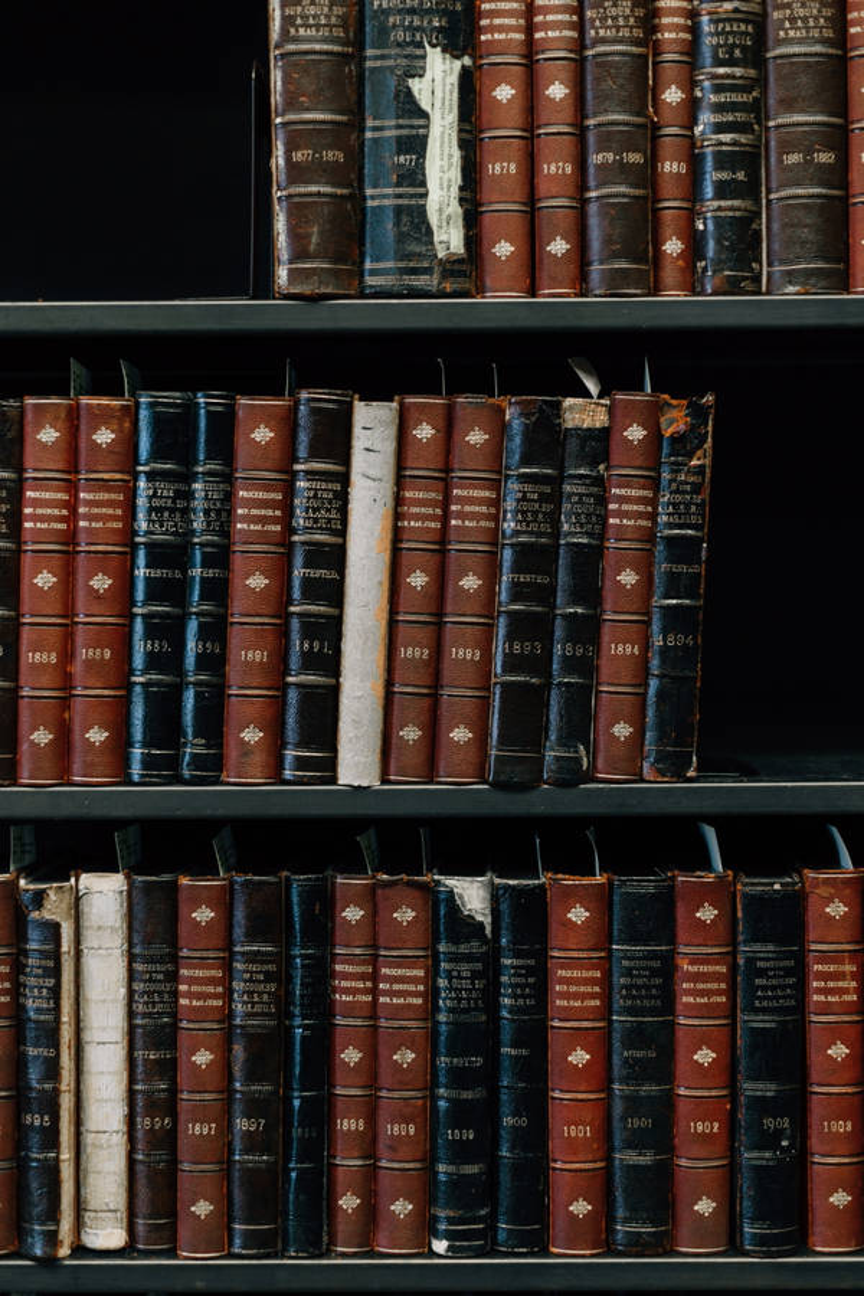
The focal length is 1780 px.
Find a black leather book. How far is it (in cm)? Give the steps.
Position in the image: (526, 589)
Edges: (514, 785), (537, 396)
Span in the image = sqrt((537 - 514)**2 + (785 - 396)**2) = 390 px
Actual span ~ 33.0 cm
Distance = focal length * actual span / span in the image = 1780 * 33.0 / 390 = 150.6 cm
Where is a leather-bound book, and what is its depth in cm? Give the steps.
Position in the image: (316, 582)
Edges: (307, 781), (324, 392)
Span in the image = sqrt((324 - 307)**2 + (781 - 392)**2) = 389 px
Actual span ~ 32.9 cm
Distance = focal length * actual span / span in the image = 1780 * 32.9 / 389 = 150.5 cm
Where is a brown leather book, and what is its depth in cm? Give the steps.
Position in the image: (627, 585)
Edges: (615, 778), (635, 392)
Span in the image = sqrt((635 - 615)**2 + (778 - 392)**2) = 387 px
Actual span ~ 32.8 cm
Distance = focal length * actual span / span in the image = 1780 * 32.8 / 387 = 150.9 cm
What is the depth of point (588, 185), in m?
1.50
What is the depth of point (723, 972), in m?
1.51
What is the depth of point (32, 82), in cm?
183.9
